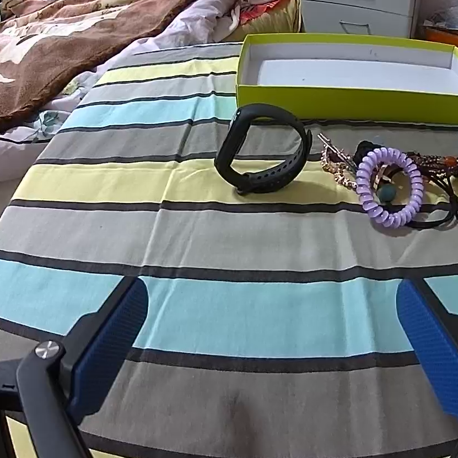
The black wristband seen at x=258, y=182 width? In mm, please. Something like 53 mm.
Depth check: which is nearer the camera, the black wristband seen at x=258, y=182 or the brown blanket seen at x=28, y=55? the black wristband
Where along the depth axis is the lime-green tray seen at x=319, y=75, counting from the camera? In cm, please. 36.5 cm.
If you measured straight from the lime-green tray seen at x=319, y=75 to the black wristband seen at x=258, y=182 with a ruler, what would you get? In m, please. About 0.191 m.
